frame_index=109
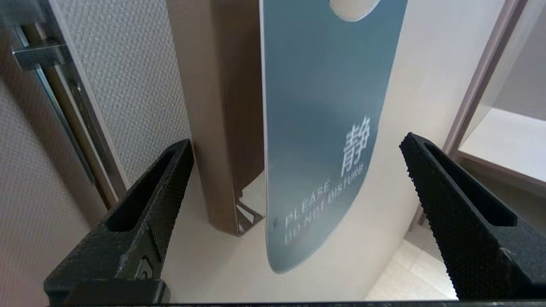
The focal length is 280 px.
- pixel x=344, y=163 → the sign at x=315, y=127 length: 4cm
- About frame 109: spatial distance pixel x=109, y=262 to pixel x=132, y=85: 7cm
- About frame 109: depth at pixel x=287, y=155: 9cm
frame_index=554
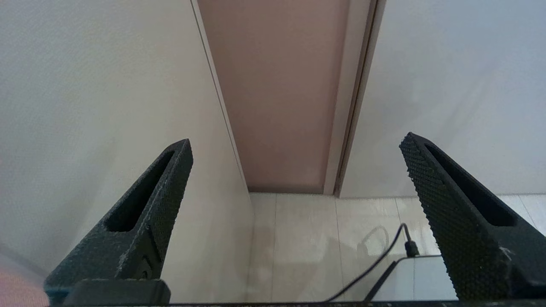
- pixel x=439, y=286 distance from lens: 50cm
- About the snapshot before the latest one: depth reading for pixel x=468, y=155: 89cm
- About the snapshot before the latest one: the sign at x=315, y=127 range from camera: 10cm
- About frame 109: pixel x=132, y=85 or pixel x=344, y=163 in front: pixel x=132, y=85
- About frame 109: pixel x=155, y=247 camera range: 9cm
